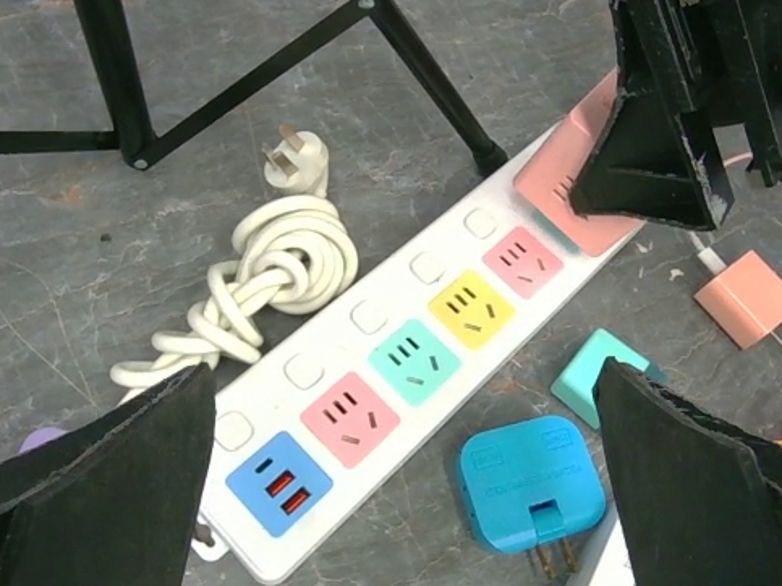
What would you say the width of the blue adapter at (528,471) is? Measure in millimetres. Answer: About 67 millimetres.
Say the depth of the blue adapter at (528,471). Measure in millimetres. Answer: About 335 millimetres.
